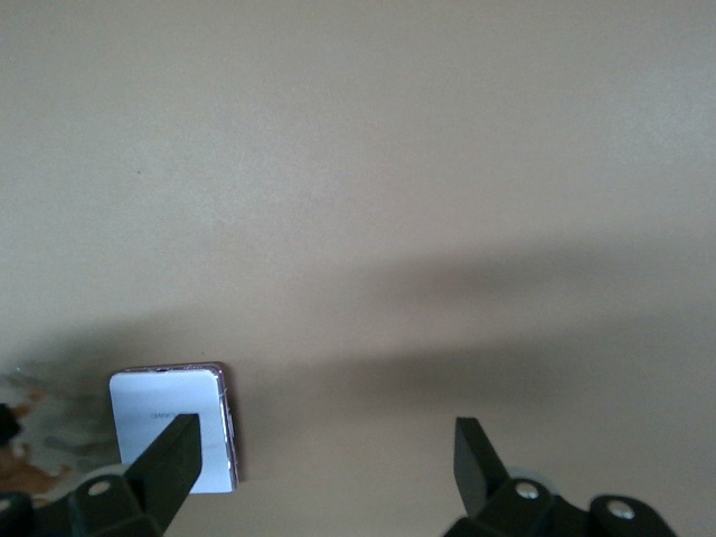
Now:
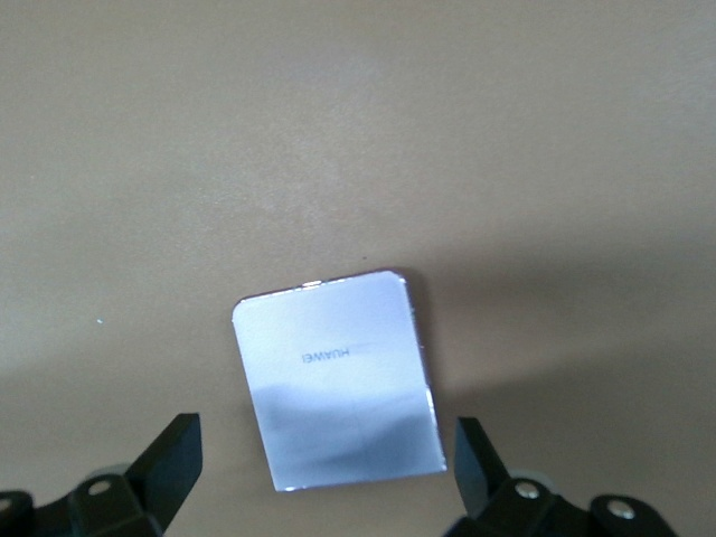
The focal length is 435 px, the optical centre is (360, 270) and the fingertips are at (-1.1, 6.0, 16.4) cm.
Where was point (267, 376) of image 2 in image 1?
[128, 424]
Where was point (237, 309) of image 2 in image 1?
[113, 379]
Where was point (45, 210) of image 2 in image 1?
out of view
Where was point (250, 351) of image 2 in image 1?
[118, 407]
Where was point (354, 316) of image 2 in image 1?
[184, 394]
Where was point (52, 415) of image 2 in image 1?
out of view
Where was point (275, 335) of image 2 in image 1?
[135, 399]
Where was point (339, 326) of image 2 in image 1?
[175, 399]
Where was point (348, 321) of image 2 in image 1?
[180, 397]
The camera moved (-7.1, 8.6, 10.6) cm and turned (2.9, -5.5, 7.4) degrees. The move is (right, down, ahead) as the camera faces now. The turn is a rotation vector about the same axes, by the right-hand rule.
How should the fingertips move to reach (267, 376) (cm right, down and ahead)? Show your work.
Match in image 1: (128, 424)
Lens distortion: small
With the camera's turn undone = (128, 424) rotated by (-2.9, 5.5, -7.4) degrees = (197, 468)
Parallax in y = 468 - 376 = 92 px
Pixels from centre = 468 - 270 = 198 px
Depth = (focal length * move down - pixels from centre * move ahead) / parallax = (435 * 8.6 - 198 * 10.6) / 92 = (3741 - 2098.8) / 92 = 1642.2 / 92 = 17.9 cm
Right of the camera = (x - centre x) * depth / focal length = (267 - 360) * 17.9 / 435 = -3.8 cm
Down from the camera = (y - centre y) * depth / focal length = (376 - 270) * 17.9 / 435 = 4.4 cm
Offset = (right, down, depth) - fingertips = (-3.8, 4.4, 17.9) - (-1.1, 6.0, 16.4) = (-2.7, -1.6, 1.5) cm
Would closing now pinch that exact spot? no
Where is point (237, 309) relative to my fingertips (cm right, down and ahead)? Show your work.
Match in image 1: (113, 379)
Lens distortion: small
With the camera's turn undone = (113, 379) rotated by (-2.9, 5.5, -7.4) degrees = (179, 425)
Parallax in y = 425 - 309 = 116 px
Pixels from centre = 425 - 270 = 155 px
Depth = (focal length * move down - pixels from centre * move ahead) / parallax = (435 * 8.6 - 155 * 10.6) / 116 = (3741 - 1643) / 116 = 2098 / 116 = 18.1 cm
Right of the camera = (x - centre x) * depth / focal length = (237 - 360) * 18.1 / 435 = -5.1 cm
Down from the camera = (y - centre y) * depth / focal length = (309 - 270) * 18.1 / 435 = 1.6 cm
Offset = (right, down, depth) - fingertips = (-5.1, 1.6, 18.1) - (-1.1, 6.0, 16.4) = (-4.0, -4.4, 1.7) cm
Would closing now pinch that exact spot? no
